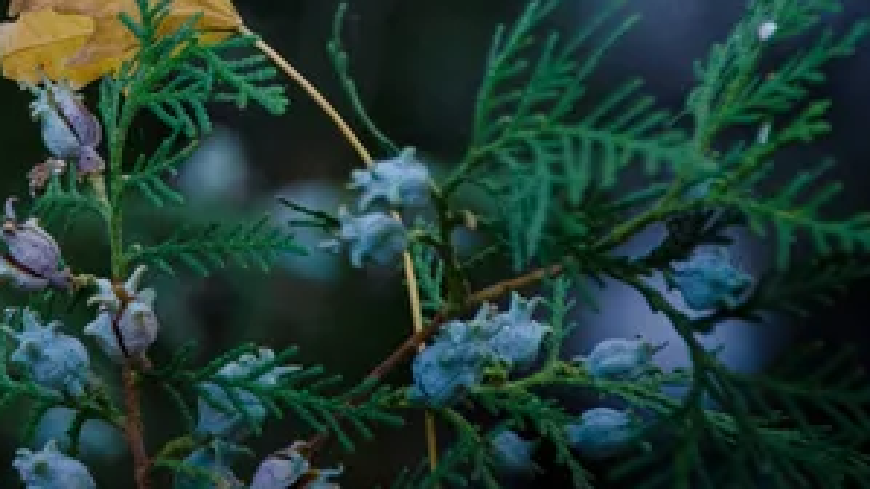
Depth reading at the leaf stem located at (312, 94)?
A: 73 centimetres B: 40 centimetres
B
Would the brown stem located at (437, 327) be more than 58 centimetres from the camera in this shot?
A: No B: Yes
A
What distance separates the point at (109, 24) from the camera?
A: 80 centimetres B: 43 centimetres C: 277 centimetres D: 149 centimetres
B
Distance of the point at (376, 231) from the lens?
A: 61 centimetres B: 39 centimetres C: 24 centimetres D: 15 centimetres
B
Report the depth value at the point at (699, 298).
A: 38 centimetres B: 19 centimetres C: 9 centimetres
A
